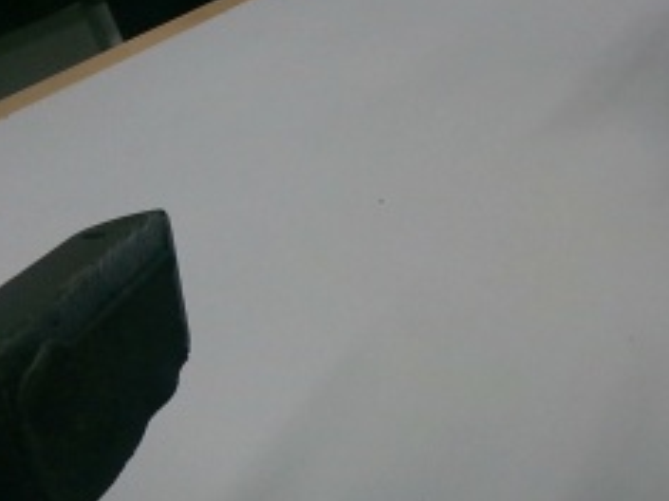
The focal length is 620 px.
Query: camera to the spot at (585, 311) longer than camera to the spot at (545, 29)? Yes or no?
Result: No.
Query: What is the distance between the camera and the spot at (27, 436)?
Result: About 6.6 centimetres.
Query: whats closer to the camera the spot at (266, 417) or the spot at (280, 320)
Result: The spot at (266, 417).
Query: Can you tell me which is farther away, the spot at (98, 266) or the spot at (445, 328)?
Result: The spot at (445, 328).
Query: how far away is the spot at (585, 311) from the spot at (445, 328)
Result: About 4.8 centimetres.
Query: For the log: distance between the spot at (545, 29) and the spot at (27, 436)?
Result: About 40.7 centimetres.
